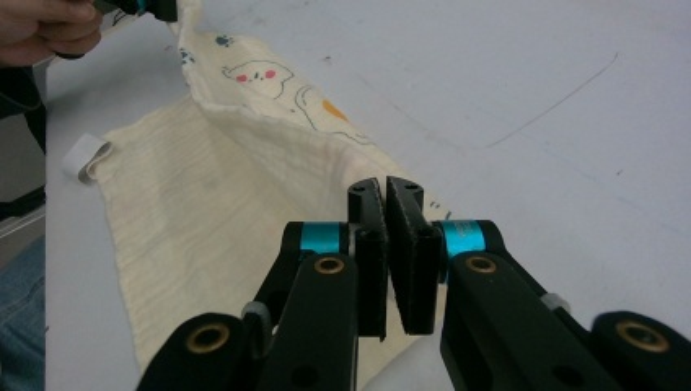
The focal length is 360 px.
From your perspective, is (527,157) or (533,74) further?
(533,74)

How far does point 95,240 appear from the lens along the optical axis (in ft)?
0.806

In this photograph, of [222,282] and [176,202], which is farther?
[176,202]

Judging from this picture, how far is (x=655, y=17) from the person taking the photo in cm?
24.3

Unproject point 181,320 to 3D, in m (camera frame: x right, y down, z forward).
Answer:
(-0.089, 0.068, 0.192)

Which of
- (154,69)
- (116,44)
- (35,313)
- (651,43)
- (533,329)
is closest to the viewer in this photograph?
(533,329)

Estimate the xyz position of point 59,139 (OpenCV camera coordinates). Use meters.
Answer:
(-0.276, -0.054, 0.339)

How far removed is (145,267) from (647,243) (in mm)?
269

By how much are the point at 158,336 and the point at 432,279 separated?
174 millimetres

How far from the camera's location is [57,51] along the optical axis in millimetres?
316

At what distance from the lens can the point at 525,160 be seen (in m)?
0.200

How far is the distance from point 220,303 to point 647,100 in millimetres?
269

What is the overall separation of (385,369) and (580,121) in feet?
0.583

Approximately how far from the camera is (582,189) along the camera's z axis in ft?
0.596

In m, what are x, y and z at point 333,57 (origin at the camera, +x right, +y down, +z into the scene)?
(-0.010, -0.118, 0.305)

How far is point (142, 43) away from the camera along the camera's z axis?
42.4 centimetres

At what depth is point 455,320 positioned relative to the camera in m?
0.070

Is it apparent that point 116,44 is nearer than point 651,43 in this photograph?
No

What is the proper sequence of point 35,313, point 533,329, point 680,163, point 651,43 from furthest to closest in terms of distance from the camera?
point 35,313 > point 651,43 > point 680,163 > point 533,329

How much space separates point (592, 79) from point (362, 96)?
150mm

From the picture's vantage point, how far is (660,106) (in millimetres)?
199

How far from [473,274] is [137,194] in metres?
0.265

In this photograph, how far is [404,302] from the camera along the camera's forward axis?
83 mm
